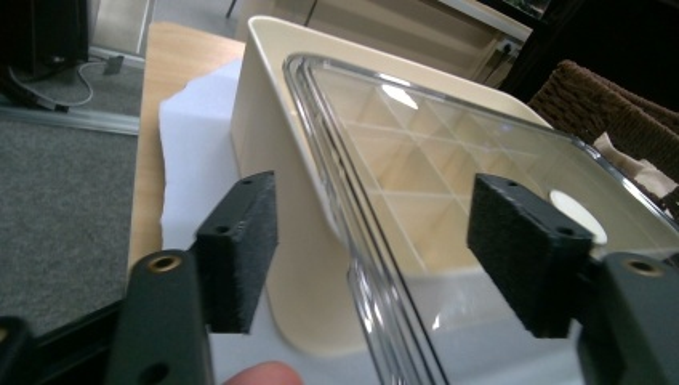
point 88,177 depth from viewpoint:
38 inches.
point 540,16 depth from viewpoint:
58 inches.
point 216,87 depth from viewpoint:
11 inches.
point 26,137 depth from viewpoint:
38 inches.
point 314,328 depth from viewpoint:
6 inches.
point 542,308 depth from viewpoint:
3 inches.
